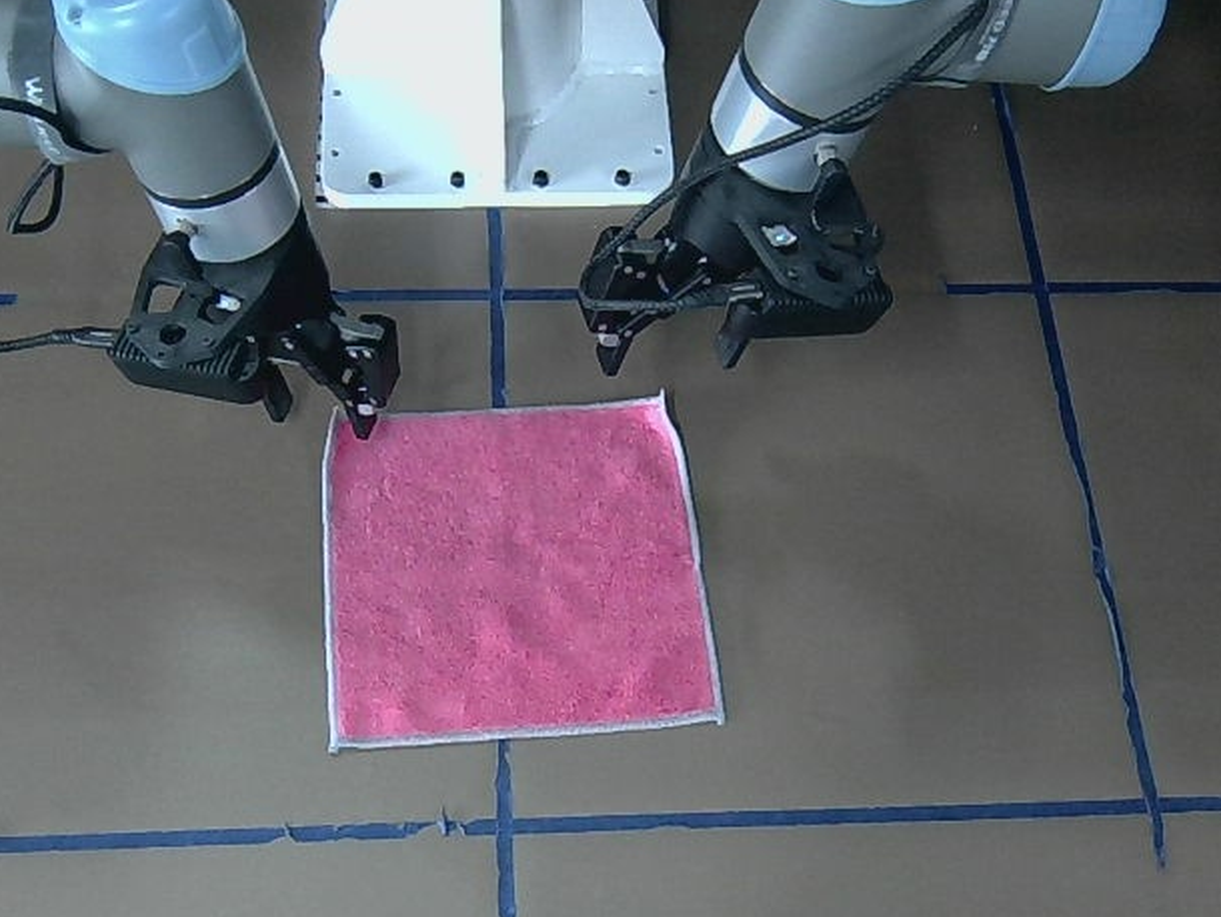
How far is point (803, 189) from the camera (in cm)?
69.0
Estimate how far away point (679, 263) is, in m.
0.762
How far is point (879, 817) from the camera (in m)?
0.848
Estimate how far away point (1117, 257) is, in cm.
103.6
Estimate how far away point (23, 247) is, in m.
0.990
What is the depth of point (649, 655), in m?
0.881
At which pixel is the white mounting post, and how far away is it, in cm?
(457, 67), 100.4 cm
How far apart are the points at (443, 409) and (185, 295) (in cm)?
24.1
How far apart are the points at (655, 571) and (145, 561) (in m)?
0.333
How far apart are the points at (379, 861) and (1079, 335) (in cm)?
62.8
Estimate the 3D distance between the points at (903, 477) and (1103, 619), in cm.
16.4
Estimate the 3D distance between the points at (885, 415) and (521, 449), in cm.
25.8
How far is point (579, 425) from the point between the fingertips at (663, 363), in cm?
10.5
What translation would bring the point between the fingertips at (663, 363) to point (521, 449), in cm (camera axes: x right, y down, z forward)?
-9.3, 4.2, 7.5
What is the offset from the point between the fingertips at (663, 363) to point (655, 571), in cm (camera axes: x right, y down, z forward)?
-0.3, 12.6, 5.2
